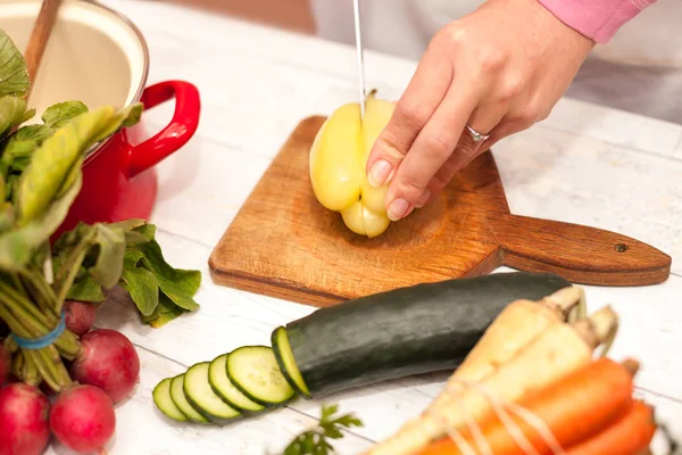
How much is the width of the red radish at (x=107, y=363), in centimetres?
about 3.8 centimetres
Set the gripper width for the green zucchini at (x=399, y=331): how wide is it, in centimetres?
about 5.0 centimetres
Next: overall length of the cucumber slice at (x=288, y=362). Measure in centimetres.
about 4.4 centimetres
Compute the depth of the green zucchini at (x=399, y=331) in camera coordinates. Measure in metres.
about 0.652 metres
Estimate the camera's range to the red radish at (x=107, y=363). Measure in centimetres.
about 64.9 centimetres
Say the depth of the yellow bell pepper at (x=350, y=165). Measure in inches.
about 29.0 inches
